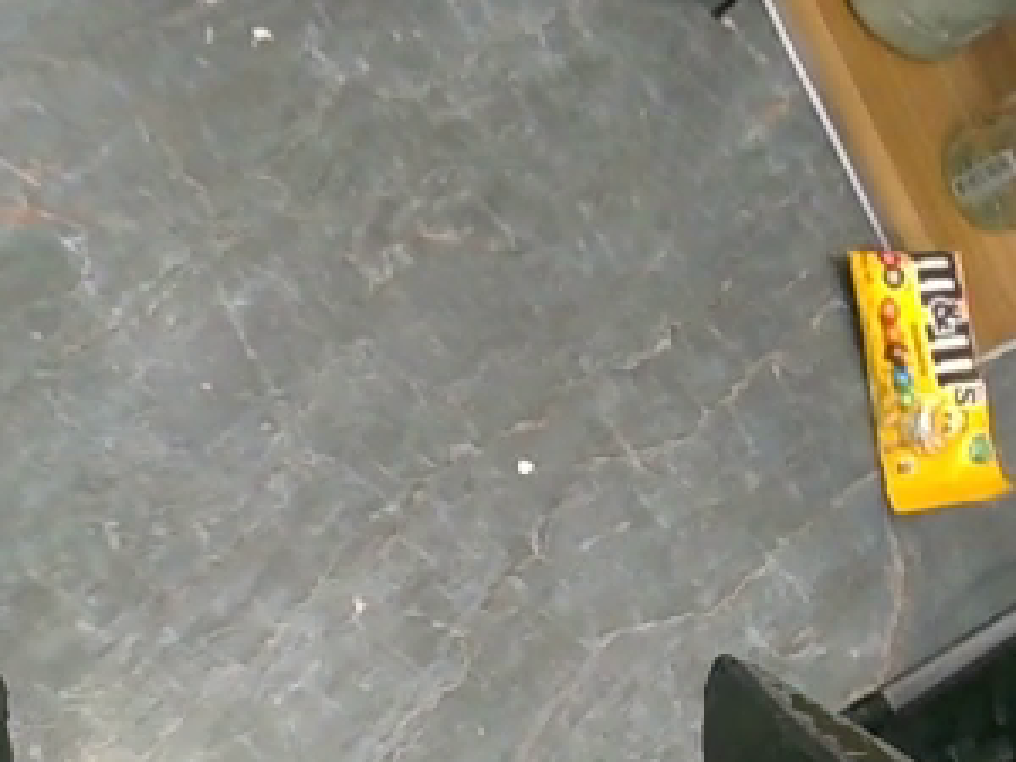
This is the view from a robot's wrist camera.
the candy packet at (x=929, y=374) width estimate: 5 cm
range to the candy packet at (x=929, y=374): 63 cm
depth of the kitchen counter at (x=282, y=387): 50 cm
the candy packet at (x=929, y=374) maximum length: 12 cm
